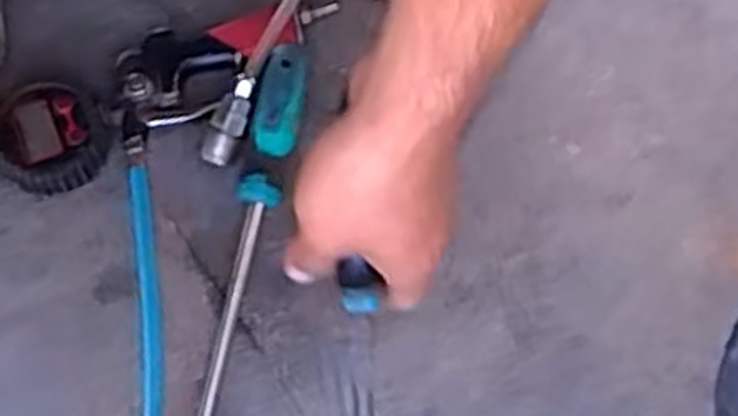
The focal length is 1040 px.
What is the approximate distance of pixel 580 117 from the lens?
0.689 metres

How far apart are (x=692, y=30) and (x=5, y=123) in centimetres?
45.5

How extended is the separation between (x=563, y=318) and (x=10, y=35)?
40.4 cm

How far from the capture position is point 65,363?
0.625 m

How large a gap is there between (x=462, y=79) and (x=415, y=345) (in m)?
0.274

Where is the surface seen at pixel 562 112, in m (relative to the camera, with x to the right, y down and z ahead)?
(0.127, -0.063, 0.690)

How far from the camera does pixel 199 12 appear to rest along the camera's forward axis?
0.700 m

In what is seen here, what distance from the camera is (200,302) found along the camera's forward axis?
25.25 inches

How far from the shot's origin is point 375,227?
1.517 feet

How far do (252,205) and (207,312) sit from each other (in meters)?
0.071

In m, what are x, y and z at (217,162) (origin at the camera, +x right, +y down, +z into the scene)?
(-0.095, -0.029, 0.651)

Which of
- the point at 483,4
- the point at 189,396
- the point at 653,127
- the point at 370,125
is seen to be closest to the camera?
the point at 483,4

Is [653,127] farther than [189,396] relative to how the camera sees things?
Yes

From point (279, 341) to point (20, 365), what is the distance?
0.155 m

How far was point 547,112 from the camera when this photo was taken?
2.263ft

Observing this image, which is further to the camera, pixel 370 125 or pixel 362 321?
pixel 362 321

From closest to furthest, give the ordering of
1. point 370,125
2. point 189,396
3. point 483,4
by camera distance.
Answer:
point 483,4, point 370,125, point 189,396

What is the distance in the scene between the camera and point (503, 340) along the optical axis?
2.108ft

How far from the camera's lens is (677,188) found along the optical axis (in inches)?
26.75

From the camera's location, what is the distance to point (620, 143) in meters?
0.684

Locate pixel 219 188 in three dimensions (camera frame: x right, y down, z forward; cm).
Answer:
(-9.5, -1.2, 65.8)

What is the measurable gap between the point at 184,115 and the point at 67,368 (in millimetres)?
173

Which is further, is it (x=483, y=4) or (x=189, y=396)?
(x=189, y=396)
